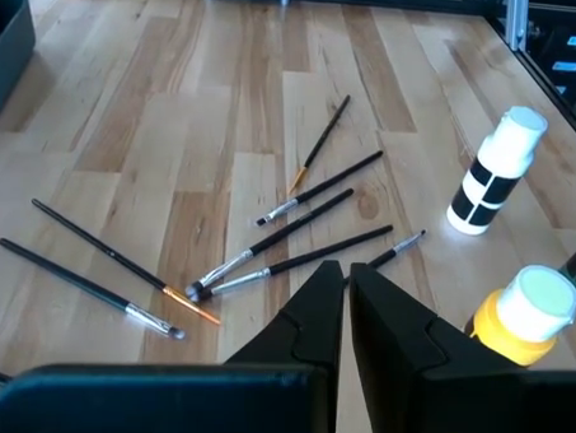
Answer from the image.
- Which one is less deep in the scene, the spot at (211,195) or the spot at (106,285)? Tell me briefly.
- The closer one is the spot at (106,285).
- Which one is less deep in the scene, the spot at (80,354) or the spot at (24,194)? Tell me briefly.
- The closer one is the spot at (80,354).
- Which one is less deep in the scene, the spot at (378,236) or the spot at (68,327)? Tell me briefly.
- The closer one is the spot at (68,327).
